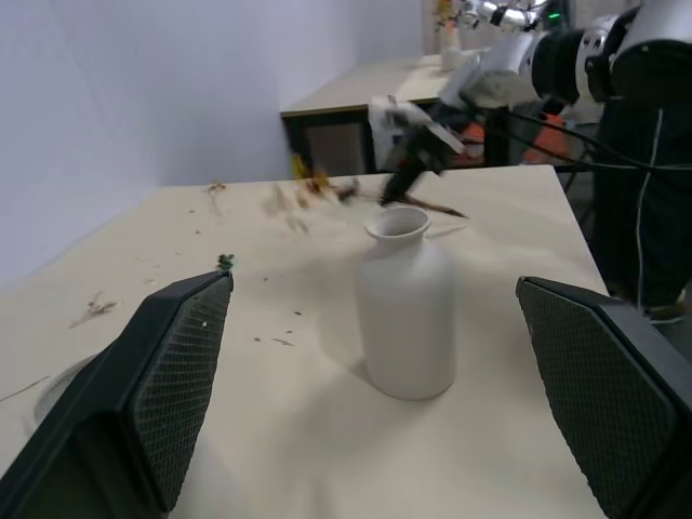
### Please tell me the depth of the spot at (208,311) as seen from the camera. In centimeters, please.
8.7 centimeters

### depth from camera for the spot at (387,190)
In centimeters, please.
43.2 centimeters

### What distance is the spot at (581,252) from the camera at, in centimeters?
43.4 centimeters

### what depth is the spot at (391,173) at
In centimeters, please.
42.5 centimeters

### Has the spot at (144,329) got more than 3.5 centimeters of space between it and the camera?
yes

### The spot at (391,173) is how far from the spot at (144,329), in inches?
14.8 inches

